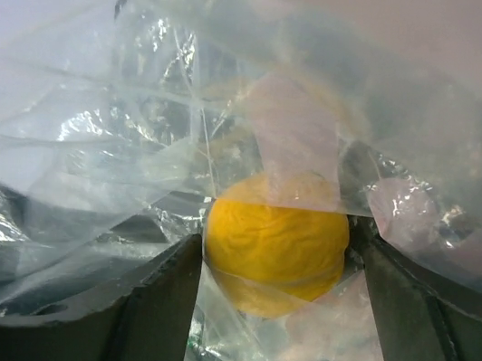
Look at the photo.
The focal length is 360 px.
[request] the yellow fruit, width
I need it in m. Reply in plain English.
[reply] That'd be about 0.054m.
